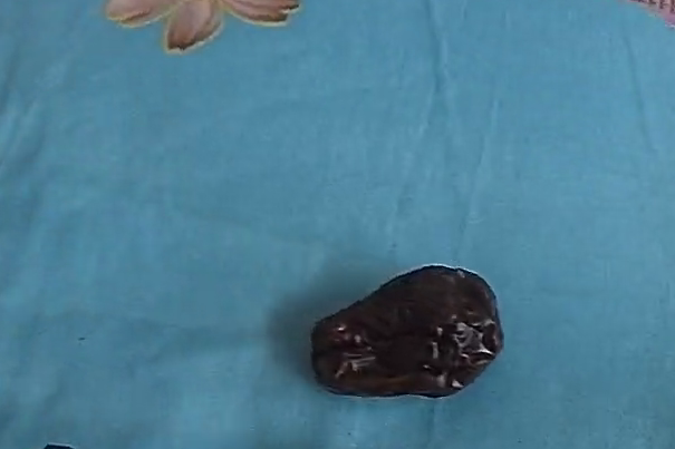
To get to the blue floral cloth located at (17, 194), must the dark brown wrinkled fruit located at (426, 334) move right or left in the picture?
Left.
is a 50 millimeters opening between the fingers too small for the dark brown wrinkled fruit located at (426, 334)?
No.
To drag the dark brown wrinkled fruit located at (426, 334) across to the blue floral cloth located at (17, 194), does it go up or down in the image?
Up.
